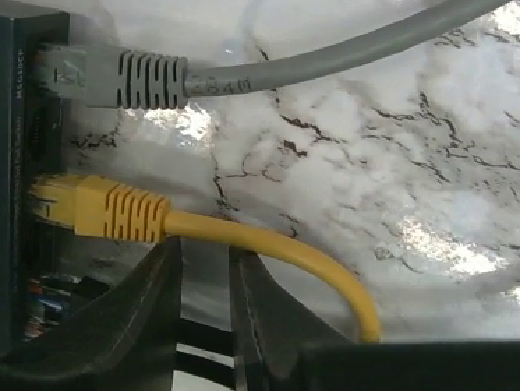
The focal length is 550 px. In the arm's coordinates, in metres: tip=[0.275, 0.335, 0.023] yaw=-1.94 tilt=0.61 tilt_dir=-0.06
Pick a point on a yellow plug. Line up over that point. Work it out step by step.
Yellow plug: pixel (105, 207)
Going straight down, the gripper lands at: (206, 242)
Error right in the image ≈ -0.019 m
Error up in the image ≈ 0.017 m
Image right, in the arm's axes = (cos(yaw), sin(yaw)) = (cos(-1.94), sin(-1.94)) = (-0.361, -0.933)
Image up, in the arm's axes = (-sin(yaw), cos(yaw)) = (0.933, -0.361)
Move = error right × image right + error up × image up = -0.019 × (-0.361, -0.933) + 0.017 × (0.933, -0.361) = (0.023, 0.012) m
Target = tip + move = (0.275, 0.335) + (0.023, 0.012) = (0.298, 0.347) m
Distance to move = √(0.023² + 0.012²) = 0.026 m
Lined up to begin with (within 0.02 m)? 0.026 ≥ 0.02, so no
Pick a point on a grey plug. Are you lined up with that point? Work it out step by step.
Grey plug: pixel (116, 77)
Going straight down, the gripper lands at: (206, 242)
Error right in the image ≈ -0.014 m
Error up in the image ≈ 0.048 m
Image right, in the arm's axes = (cos(yaw), sin(yaw)) = (cos(-1.94), sin(-1.94)) = (-0.361, -0.933)
Image up, in the arm's axes = (-sin(yaw), cos(yaw)) = (0.933, -0.361)
Move = error right × image right + error up × image up = -0.014 × (-0.361, -0.933) + 0.048 × (0.933, -0.361) = (0.050, -0.004) m
Target = tip + move = (0.275, 0.335) + (0.050, -0.004) = (0.325, 0.331) m
Distance to move = √(0.050² + (-0.004)²) = 0.050 m
Lined up (within 0.02 m)? 0.050 ≥ 0.02, so no
